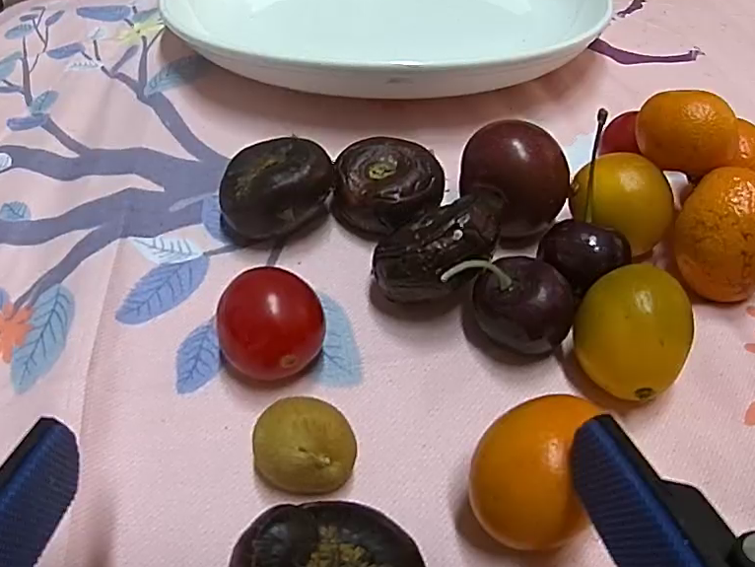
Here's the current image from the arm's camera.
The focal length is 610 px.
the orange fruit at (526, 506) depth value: 11.3 centimetres
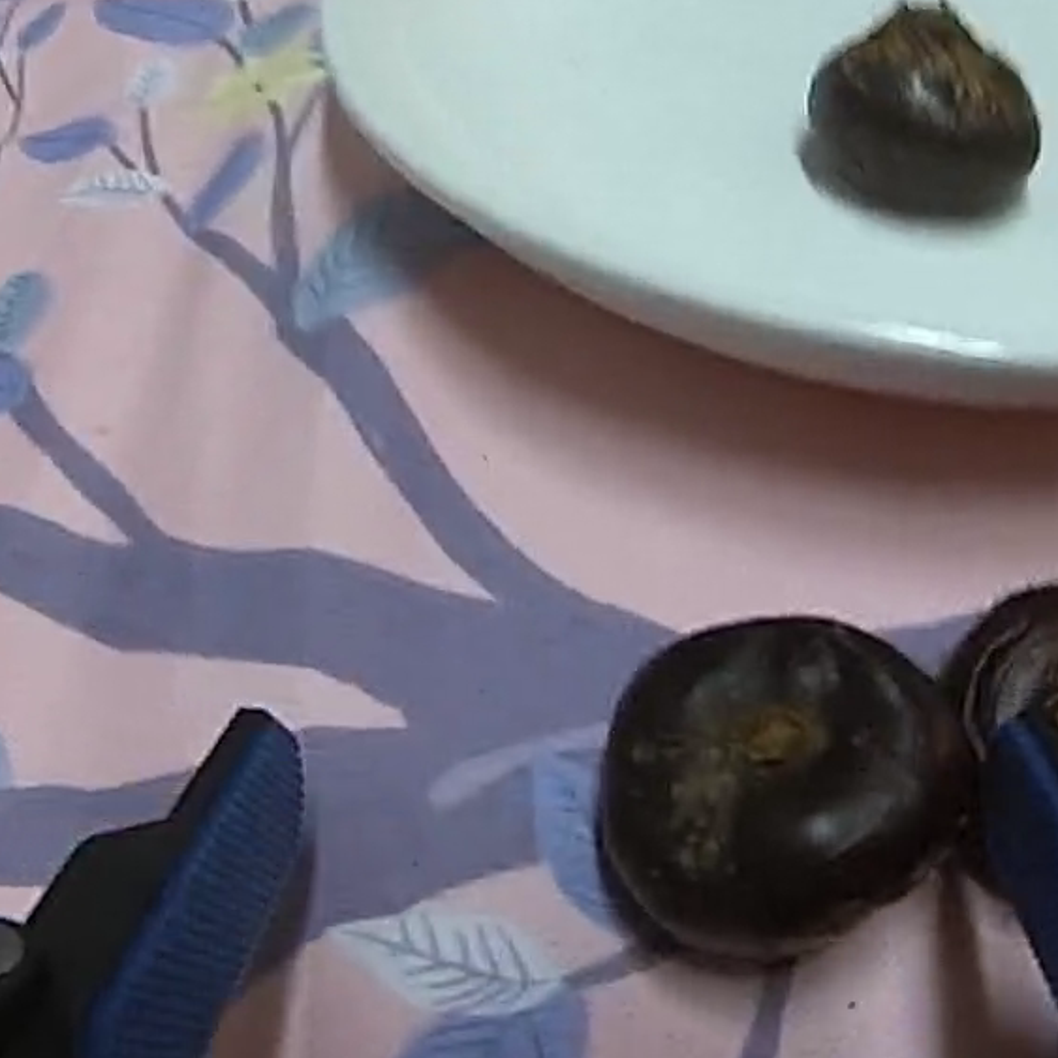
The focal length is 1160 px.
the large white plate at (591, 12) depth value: 26.0 centimetres
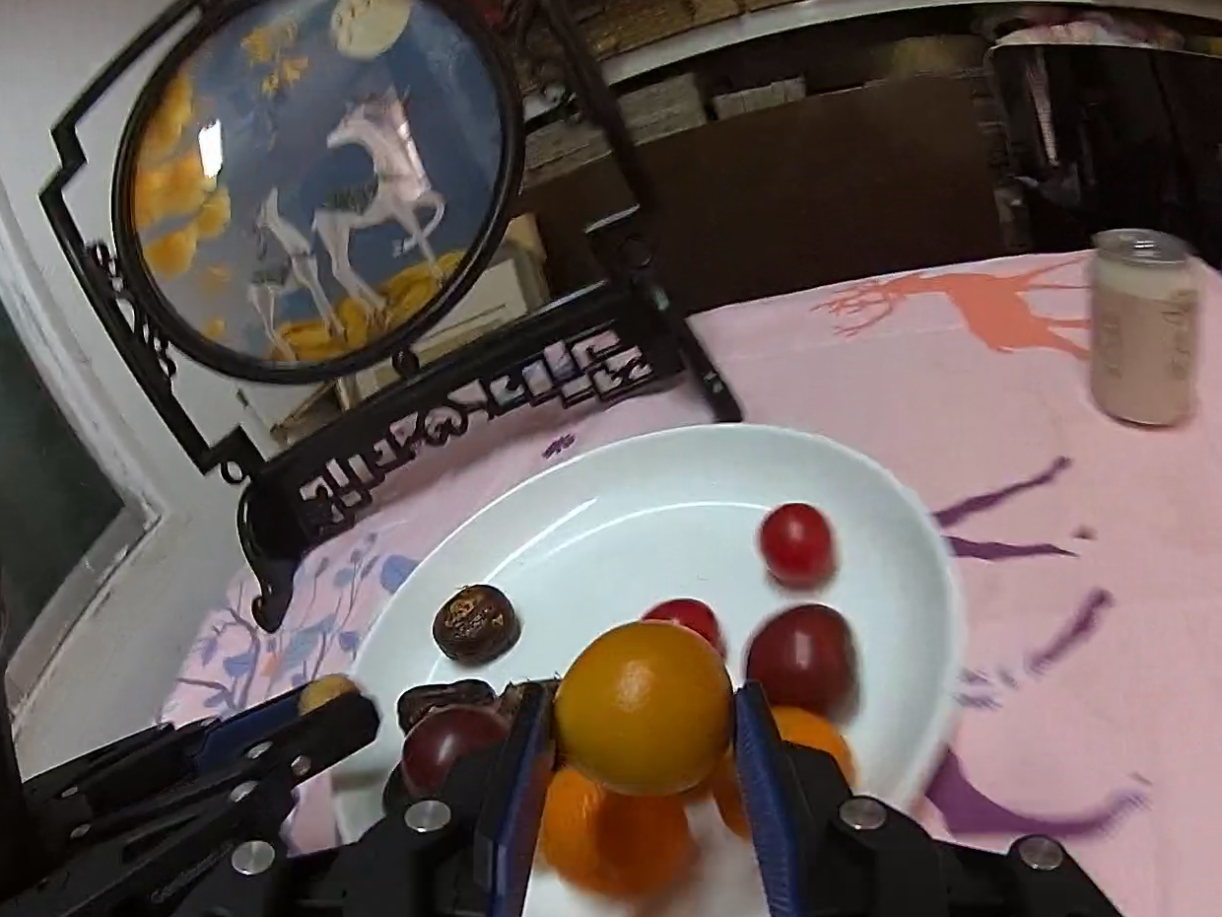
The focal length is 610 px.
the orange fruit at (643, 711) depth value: 11.0 centimetres
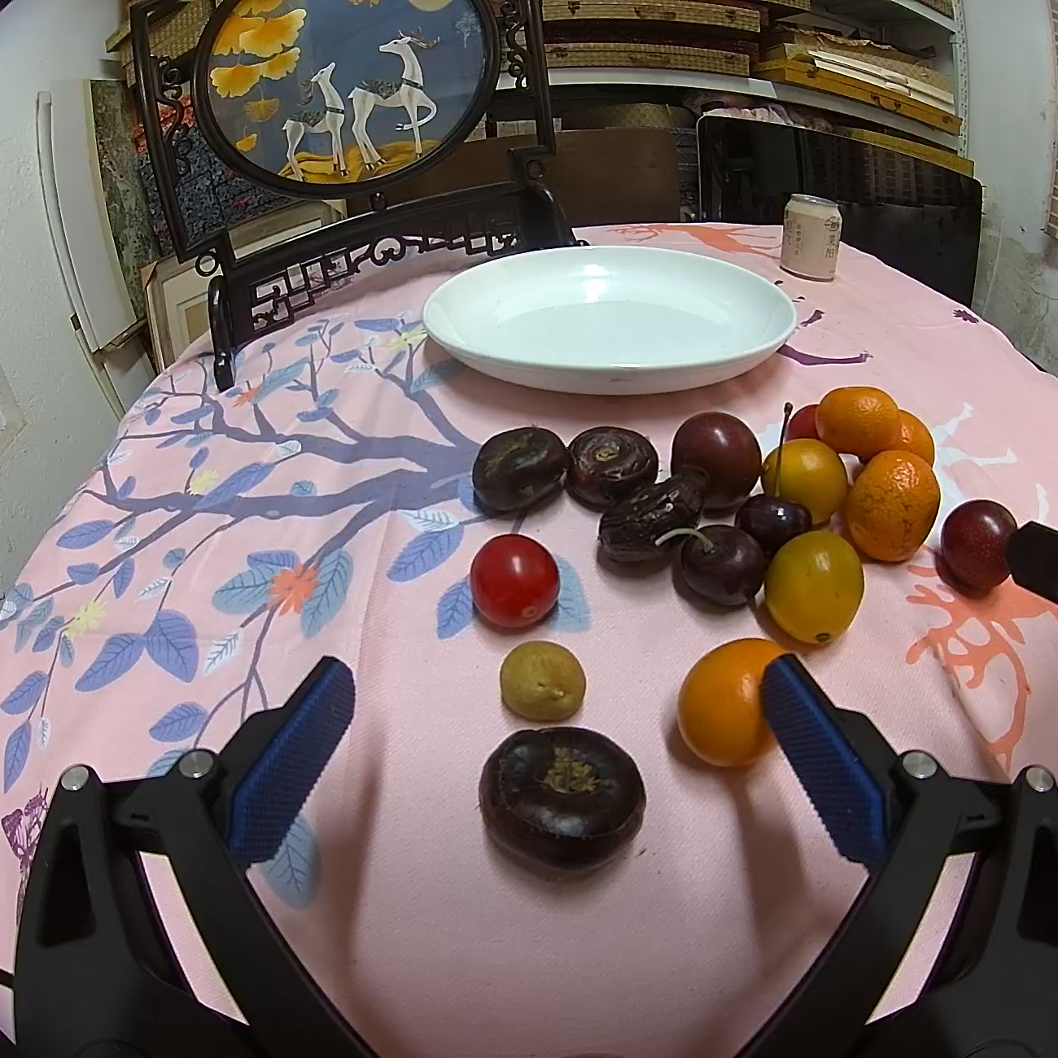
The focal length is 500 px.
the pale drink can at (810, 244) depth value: 41.5 centimetres
